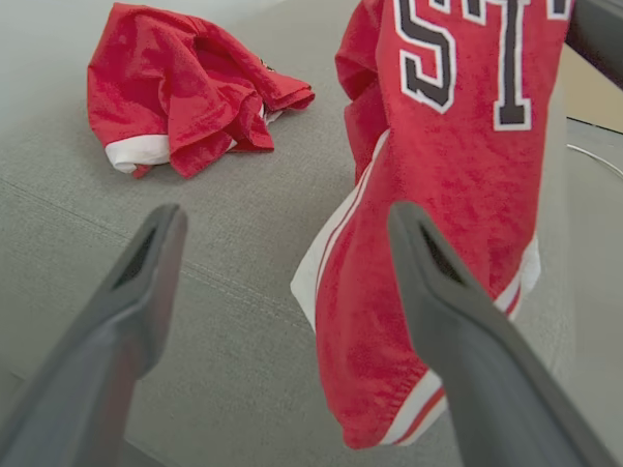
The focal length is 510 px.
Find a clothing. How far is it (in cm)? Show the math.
Location: (184, 92)
Edges: (89, 65), (272, 139)
Size in pixels = √((272 − 89)² + (139 − 65)²) = 197 px
Real size ≈ 16.8 cm
Distance from the camera = focal length × real size / size in pixels = 510 × 16.8 / 197 = 43.5 cm
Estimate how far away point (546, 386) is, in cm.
6.5
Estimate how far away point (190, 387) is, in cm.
38.2
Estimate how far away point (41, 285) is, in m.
0.41
